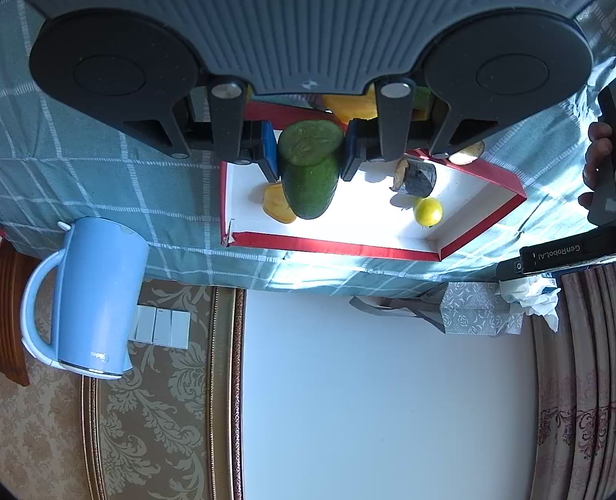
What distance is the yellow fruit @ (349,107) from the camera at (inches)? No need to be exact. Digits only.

7

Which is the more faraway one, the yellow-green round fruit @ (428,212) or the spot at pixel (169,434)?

spot at pixel (169,434)

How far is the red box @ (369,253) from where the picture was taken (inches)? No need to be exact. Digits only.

15

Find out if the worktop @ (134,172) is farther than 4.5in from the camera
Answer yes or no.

Yes

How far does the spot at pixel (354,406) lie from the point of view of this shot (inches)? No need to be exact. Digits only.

28

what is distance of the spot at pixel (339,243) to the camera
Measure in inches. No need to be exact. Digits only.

15

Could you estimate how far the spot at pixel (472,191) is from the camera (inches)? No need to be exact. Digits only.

12

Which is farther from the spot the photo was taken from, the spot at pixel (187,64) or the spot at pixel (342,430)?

spot at pixel (342,430)

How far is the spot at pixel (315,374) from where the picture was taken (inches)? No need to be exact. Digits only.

28

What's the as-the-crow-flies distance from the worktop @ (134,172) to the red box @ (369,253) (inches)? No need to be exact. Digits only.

12

